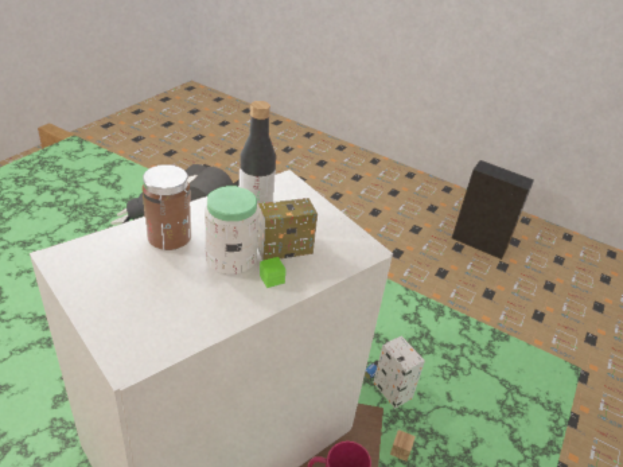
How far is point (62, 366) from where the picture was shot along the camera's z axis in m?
1.07

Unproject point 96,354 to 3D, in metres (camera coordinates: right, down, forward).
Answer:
(-0.286, 0.161, 0.787)

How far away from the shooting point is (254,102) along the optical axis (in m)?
0.91

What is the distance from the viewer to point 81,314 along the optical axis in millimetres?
841

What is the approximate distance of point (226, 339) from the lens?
0.83m

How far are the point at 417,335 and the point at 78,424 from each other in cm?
86.7

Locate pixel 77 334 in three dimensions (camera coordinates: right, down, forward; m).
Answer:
(-0.325, 0.141, 0.825)

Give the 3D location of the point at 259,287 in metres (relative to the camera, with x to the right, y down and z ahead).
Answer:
(-0.082, 0.085, 0.913)

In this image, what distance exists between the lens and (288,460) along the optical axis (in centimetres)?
120.6

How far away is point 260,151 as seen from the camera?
3.054 feet

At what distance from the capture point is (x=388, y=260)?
1.00m

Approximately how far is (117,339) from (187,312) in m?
0.10

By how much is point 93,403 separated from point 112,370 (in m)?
0.19

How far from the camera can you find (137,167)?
6.914 ft

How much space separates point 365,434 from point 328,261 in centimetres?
55.9

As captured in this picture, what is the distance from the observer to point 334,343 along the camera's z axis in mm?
1047

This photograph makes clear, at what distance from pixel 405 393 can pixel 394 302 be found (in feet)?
1.17
